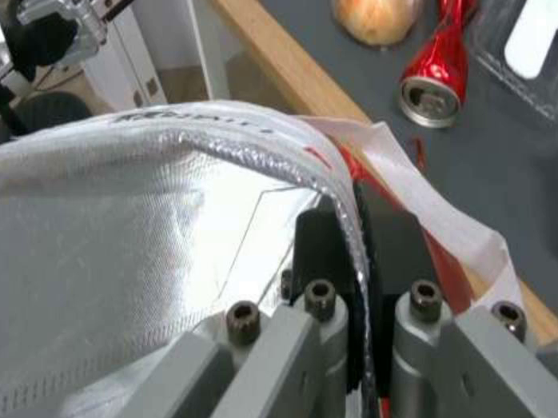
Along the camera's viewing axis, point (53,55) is 30 cm out.
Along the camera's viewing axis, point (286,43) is 41 cm out.
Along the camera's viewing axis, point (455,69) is 29 cm out.
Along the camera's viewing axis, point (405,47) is 38 cm out.
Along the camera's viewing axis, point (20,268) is 16 cm out.
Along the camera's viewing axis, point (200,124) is 13 cm out.
